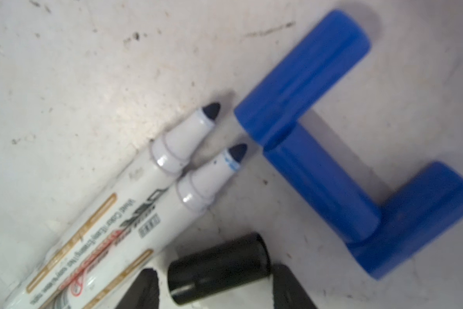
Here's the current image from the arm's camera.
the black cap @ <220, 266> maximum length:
37 mm
